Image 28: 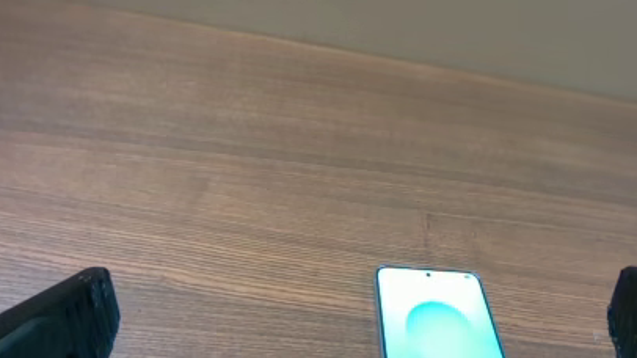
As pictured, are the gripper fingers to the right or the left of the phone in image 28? left
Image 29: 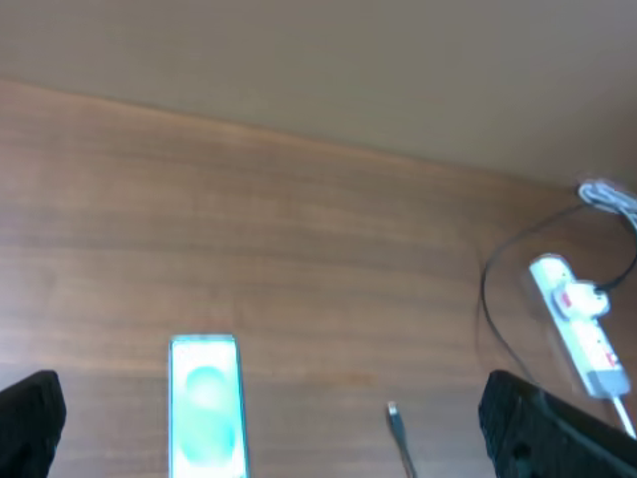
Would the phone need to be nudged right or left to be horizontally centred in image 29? right
